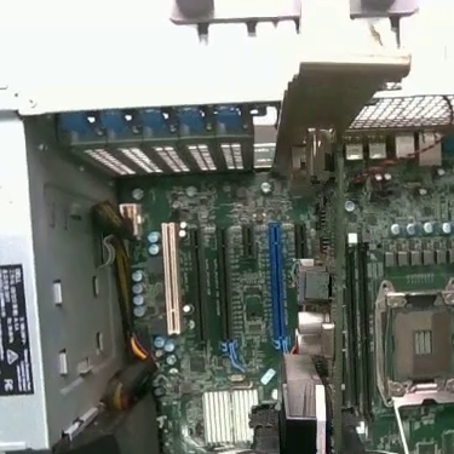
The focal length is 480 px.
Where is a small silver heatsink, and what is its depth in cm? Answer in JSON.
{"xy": [227, 414], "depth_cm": 37.9}
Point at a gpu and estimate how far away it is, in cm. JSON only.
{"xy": [308, 412], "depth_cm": 12.3}
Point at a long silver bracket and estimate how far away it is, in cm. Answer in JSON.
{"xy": [328, 103], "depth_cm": 11.4}
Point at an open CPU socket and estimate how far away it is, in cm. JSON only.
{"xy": [423, 344], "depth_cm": 38.5}
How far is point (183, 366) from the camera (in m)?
0.379
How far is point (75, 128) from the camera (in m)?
0.257
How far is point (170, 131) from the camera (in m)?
0.264
